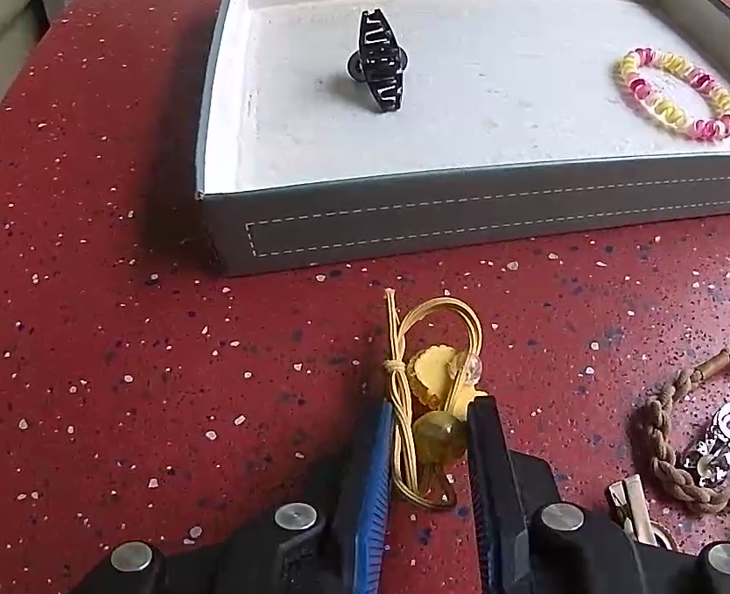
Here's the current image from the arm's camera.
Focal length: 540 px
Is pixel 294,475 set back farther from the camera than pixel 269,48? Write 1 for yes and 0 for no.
0
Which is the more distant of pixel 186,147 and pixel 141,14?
pixel 141,14
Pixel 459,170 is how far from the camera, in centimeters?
about 15.0 centimeters
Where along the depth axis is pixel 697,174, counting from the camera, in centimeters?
about 16.3 centimeters
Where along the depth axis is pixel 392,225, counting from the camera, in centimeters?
about 16.6 centimeters
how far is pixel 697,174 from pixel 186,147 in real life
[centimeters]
about 20.6 centimeters
